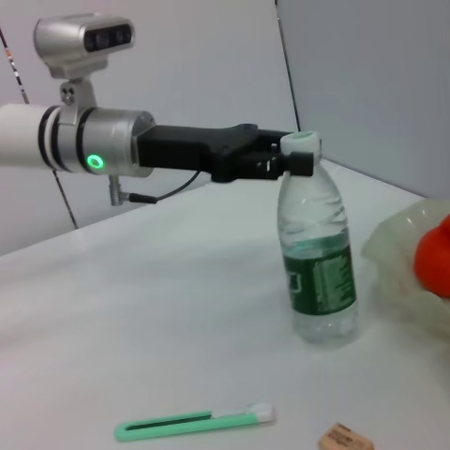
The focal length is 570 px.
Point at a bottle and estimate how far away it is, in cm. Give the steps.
Position in the image: (312, 217)
Endpoints: (299, 132), (329, 340)
Size in pixels = sqrt((329 - 299)^2 + (340 - 132)^2) = 210 px
Physical size: about 17.9 cm
Distance from the camera = focal length * physical size / size in pixels = 570 * 17.9 / 210 = 48.6 cm
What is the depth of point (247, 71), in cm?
92.1
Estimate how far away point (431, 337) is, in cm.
48.7
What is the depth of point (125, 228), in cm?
84.3
